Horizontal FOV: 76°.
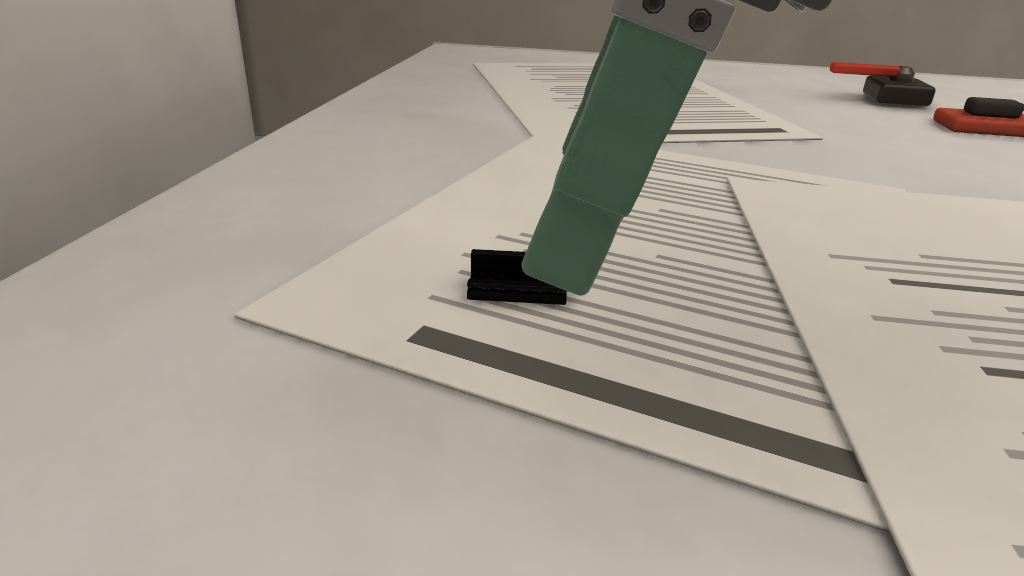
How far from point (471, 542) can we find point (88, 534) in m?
0.13

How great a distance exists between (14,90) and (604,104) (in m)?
0.53

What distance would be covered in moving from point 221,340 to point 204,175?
0.27 meters

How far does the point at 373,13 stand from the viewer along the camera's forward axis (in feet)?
9.45

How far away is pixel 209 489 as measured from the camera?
0.804ft

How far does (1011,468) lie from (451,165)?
17.90 inches

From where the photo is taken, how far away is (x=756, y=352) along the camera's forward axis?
1.096 feet

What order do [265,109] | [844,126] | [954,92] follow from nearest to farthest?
1. [844,126]
2. [954,92]
3. [265,109]

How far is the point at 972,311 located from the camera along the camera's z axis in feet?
1.23

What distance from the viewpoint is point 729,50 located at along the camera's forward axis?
2.73 m

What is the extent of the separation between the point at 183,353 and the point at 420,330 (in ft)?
0.38

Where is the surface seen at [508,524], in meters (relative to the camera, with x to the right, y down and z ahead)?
(-0.001, 0.085, 0.236)

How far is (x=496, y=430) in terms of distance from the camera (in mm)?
280

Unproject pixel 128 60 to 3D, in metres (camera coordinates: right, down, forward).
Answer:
(-0.353, -0.210, 0.607)

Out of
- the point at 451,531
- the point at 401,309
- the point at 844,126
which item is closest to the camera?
the point at 451,531

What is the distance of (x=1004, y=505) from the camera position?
0.24m

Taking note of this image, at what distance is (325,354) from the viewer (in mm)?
325

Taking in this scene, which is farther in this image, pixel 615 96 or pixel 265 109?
pixel 265 109

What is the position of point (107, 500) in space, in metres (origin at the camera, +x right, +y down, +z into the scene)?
(-0.146, 0.077, 0.239)

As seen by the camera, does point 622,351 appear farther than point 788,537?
Yes

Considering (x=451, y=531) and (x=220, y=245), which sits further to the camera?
(x=220, y=245)

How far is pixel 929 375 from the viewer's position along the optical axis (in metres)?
0.32

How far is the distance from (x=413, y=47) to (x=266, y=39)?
69.2 centimetres
